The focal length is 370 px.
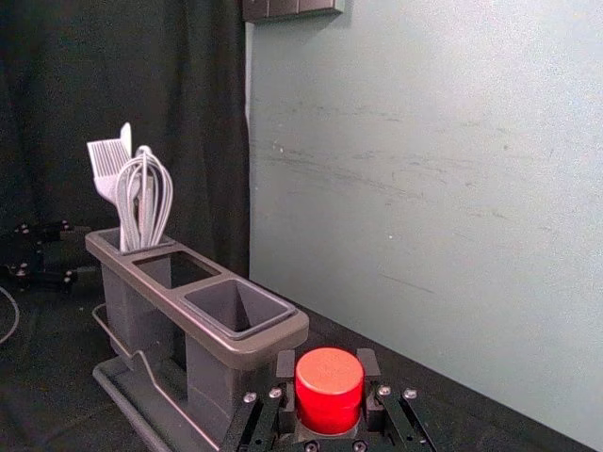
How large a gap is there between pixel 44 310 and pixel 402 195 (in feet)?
2.062

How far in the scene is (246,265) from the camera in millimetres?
1088

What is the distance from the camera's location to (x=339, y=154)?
82.1 cm

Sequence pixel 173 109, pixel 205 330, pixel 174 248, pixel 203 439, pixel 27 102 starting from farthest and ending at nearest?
pixel 173 109
pixel 27 102
pixel 174 248
pixel 203 439
pixel 205 330

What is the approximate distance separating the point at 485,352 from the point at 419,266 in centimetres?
20.2

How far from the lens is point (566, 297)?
1.974ft

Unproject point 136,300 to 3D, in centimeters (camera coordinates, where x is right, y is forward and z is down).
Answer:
(-14.7, 33.0, 6.6)

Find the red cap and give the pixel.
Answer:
[329,388]

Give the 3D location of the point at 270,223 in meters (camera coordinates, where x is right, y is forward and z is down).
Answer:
(-0.081, 1.004, -0.009)

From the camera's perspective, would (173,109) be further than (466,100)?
Yes

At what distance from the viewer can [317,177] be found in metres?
0.872

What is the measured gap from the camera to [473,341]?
2.347ft

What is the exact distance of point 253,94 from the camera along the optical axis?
947 mm

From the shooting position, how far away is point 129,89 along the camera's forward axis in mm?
814

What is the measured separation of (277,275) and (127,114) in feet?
1.787

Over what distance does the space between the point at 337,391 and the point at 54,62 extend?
0.856 m

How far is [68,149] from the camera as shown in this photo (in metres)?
0.778

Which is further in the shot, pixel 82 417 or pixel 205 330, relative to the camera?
pixel 82 417
